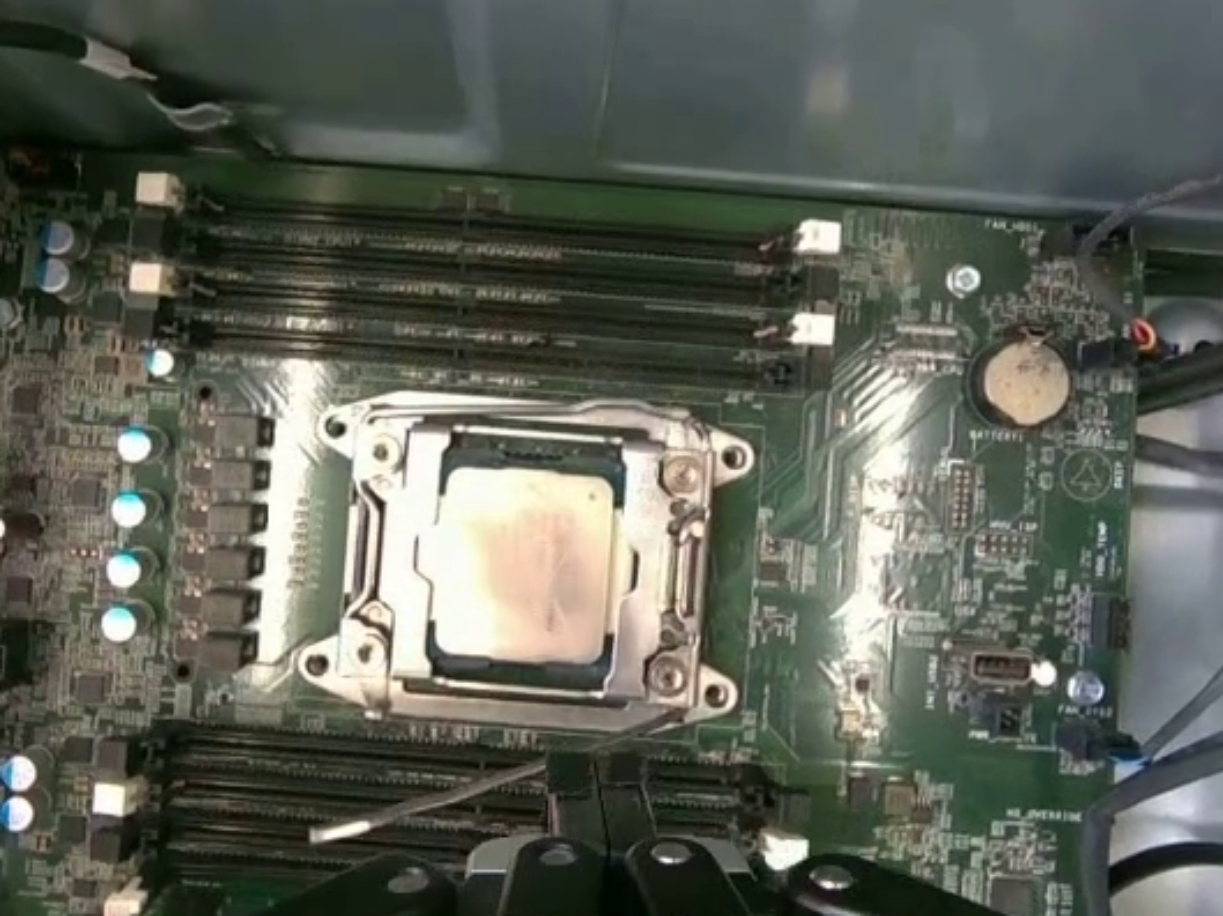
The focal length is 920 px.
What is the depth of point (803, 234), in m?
0.20
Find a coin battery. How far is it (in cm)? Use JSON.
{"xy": [1018, 378], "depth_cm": 21.1}
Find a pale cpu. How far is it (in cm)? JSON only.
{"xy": [530, 560], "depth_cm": 20.8}
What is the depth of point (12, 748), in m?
0.21
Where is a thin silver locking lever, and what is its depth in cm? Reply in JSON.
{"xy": [433, 806], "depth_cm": 20.9}
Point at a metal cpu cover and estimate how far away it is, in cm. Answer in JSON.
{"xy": [389, 547], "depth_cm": 21.0}
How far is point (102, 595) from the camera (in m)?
0.21
